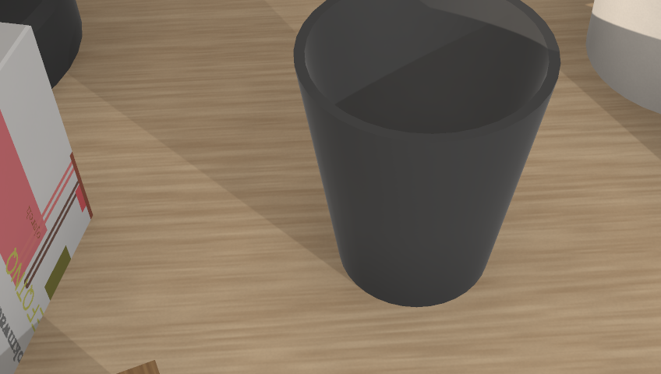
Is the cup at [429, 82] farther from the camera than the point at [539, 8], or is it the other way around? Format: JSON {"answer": "point at [539, 8]"}
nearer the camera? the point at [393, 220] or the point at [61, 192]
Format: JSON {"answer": "point at [393, 220]"}
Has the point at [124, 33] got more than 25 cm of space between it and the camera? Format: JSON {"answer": true}
